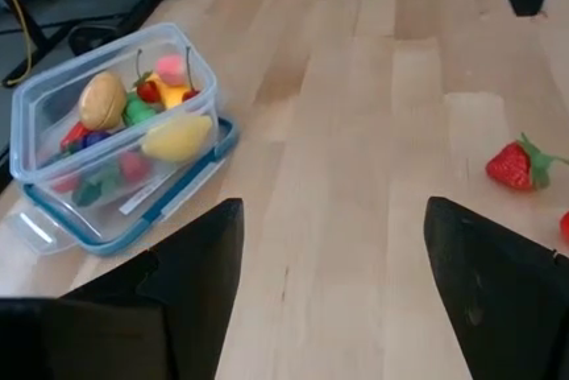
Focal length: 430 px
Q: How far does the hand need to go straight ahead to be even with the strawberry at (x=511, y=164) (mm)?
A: 174 mm
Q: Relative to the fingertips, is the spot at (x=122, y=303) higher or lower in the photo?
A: Lower
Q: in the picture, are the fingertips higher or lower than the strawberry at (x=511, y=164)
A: Lower
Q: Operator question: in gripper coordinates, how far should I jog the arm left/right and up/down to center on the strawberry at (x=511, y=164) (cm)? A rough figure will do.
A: Right: 14 cm, then down: 6 cm
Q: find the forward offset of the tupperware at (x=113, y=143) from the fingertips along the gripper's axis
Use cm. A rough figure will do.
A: 20 cm
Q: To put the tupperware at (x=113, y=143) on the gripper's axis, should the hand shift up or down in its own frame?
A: Down
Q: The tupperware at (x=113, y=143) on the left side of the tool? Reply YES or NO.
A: YES
